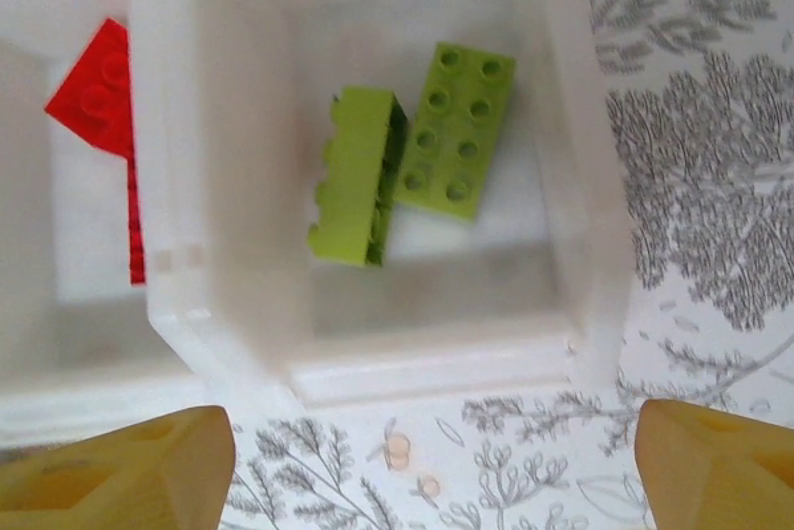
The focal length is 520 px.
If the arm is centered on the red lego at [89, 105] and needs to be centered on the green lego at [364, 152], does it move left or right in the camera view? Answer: right
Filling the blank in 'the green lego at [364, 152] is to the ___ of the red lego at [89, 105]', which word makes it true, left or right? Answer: right
